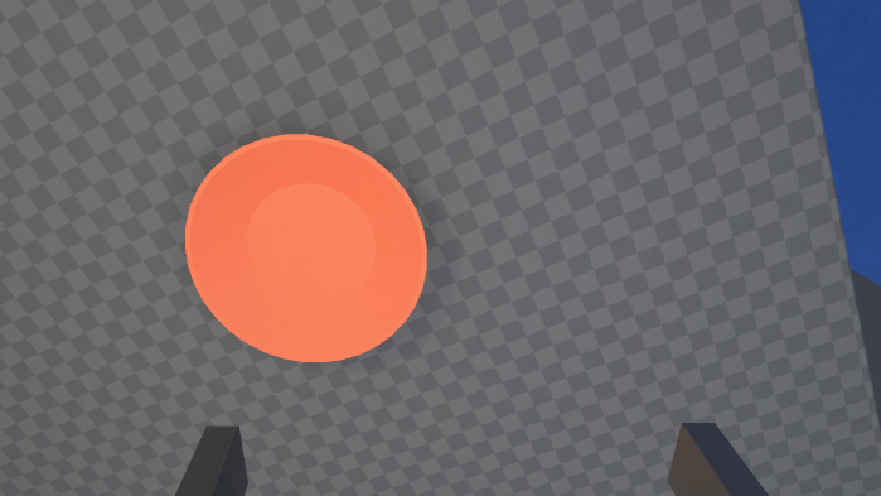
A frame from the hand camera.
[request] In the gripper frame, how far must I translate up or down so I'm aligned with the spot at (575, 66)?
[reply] up by 0.03 m
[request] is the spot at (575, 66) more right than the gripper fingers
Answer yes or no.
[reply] yes
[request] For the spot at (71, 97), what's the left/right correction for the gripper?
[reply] left by 0.21 m
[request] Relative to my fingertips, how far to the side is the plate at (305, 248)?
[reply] left by 0.07 m
